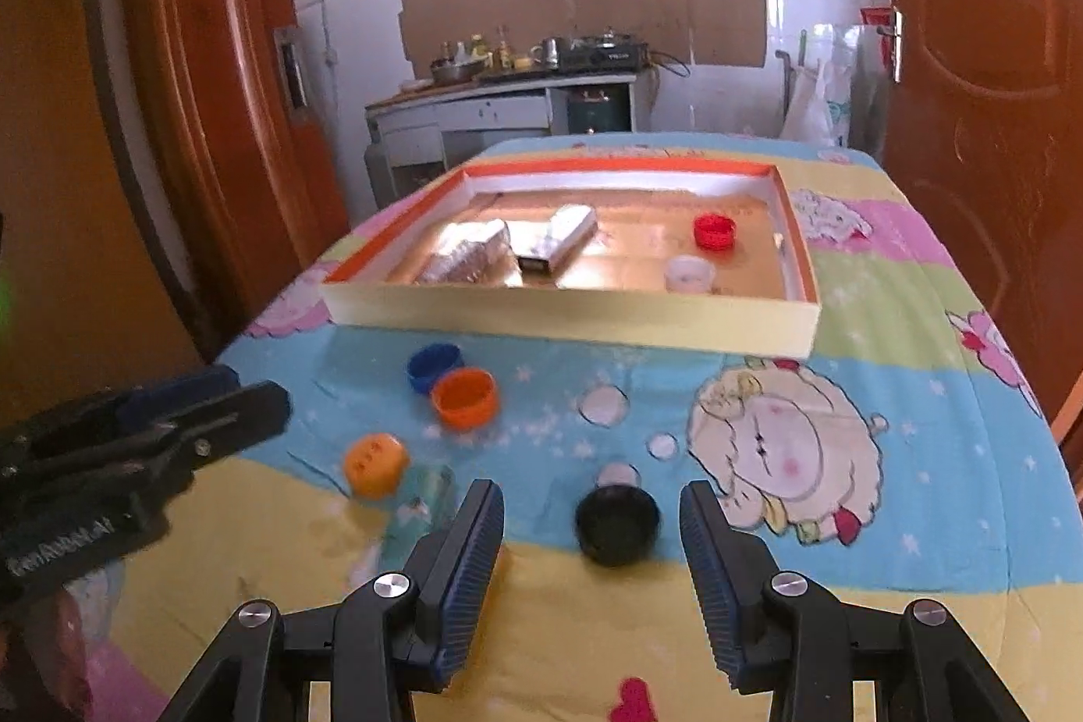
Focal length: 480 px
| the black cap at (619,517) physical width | 2.9 centimetres |
